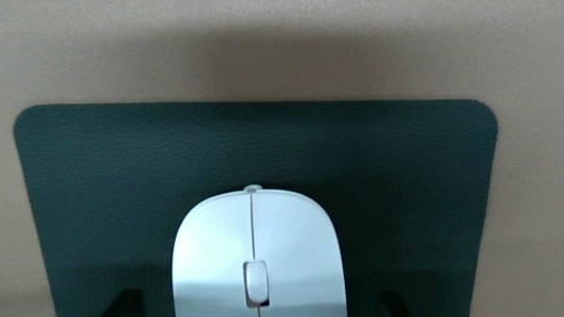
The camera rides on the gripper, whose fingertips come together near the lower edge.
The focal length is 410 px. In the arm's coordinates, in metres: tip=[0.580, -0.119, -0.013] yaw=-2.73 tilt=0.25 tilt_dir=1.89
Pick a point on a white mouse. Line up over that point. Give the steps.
White mouse: at (259, 295)
Spot straight below the gripper: (261, 302)
Error right in the picture ≈ 0.002 m
Error up in the picture ≈ 0.022 m
Picture right, in the arm's axes = (cos(yaw), sin(yaw)) = (cos(-2.73), sin(-2.73)) = (-0.916, -0.400)
Picture up, in the arm's axes = (-sin(yaw), cos(yaw)) = (0.400, -0.916)
Move = error right × picture right + error up × picture up = 0.002 × (-0.916, -0.400) + 0.022 × (0.400, -0.916) = (0.007, -0.021) m
New position = tip + move = (0.580, -0.119) + (0.007, -0.021) = (0.587, -0.140) m
Distance to move = √(0.007² + (-0.021)²) = 0.022 m
Lined up already (within 0.02 m)? 0.022 ≥ 0.02, so no
